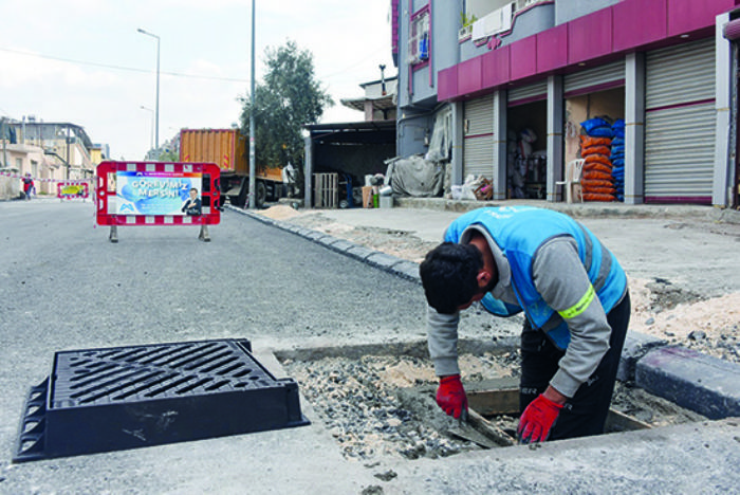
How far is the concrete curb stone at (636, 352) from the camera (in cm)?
375.4
